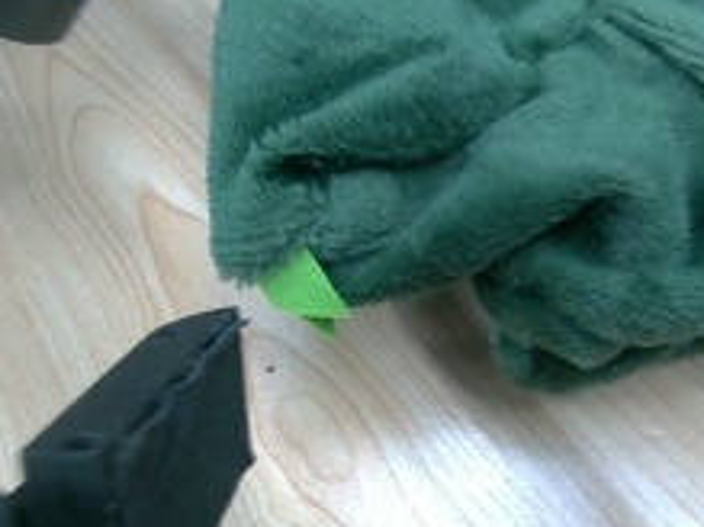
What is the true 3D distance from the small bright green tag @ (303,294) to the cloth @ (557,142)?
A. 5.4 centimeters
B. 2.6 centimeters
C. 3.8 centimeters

A

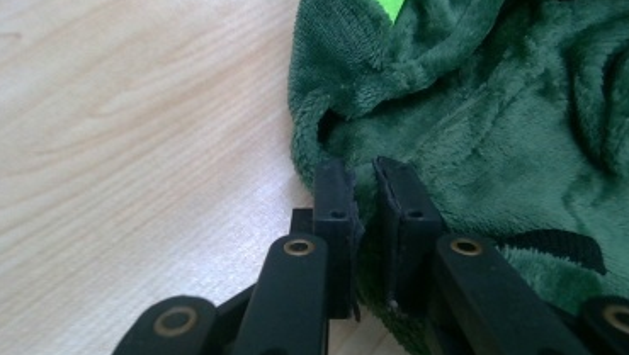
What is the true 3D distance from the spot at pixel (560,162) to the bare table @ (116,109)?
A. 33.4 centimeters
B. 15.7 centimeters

B

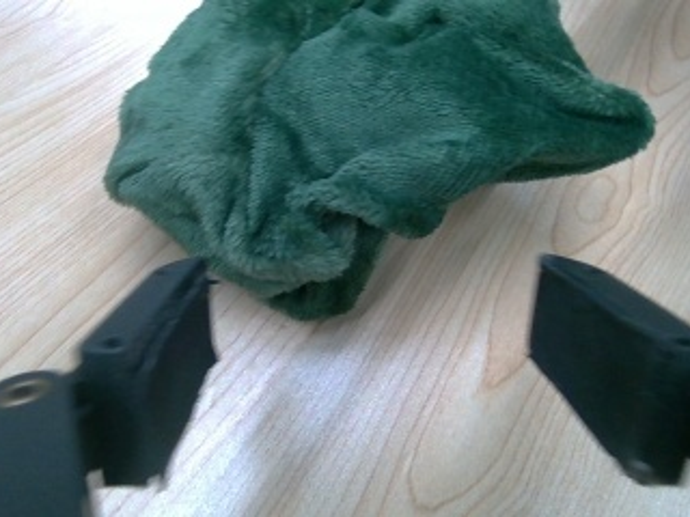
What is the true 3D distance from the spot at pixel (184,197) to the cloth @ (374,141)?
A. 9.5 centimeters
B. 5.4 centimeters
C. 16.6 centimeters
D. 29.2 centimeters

B

